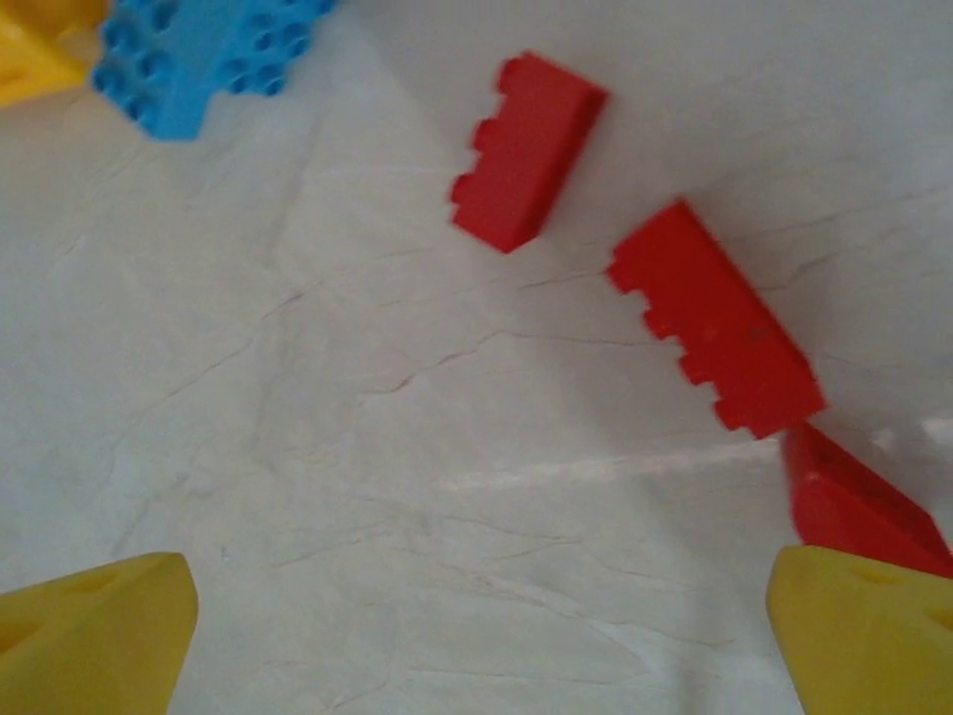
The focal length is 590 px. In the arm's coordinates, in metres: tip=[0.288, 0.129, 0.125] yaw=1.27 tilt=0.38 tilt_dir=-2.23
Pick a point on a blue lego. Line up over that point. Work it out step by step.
Blue lego: at (173, 51)
Going straight down, the gripper lands at: (597, 361)
Error right in the picture ~ -0.126 m
Error up in the picture ~ 0.097 m
Picture right, in the arm's axes = (cos(yaw), sin(yaw)) = (cos(1.27), sin(1.27)) = (0.296, 0.955)
Picture up, in the arm's axes = (-sin(yaw), cos(yaw)) = (-0.955, 0.296)
Move = error right * picture right + error up * picture up = -0.126 * (0.296, 0.955) + 0.097 * (-0.955, 0.296) = (-0.130, -0.092) m
Target = tip + move = (0.288, 0.129) + (-0.130, -0.092) = (0.158, 0.037) m
Distance to move = sqrt((-0.130)**2 + (-0.092)**2) = 0.159 m
Lined up before moving (within 0.02 m)? 0.159 >= 0.02, so no
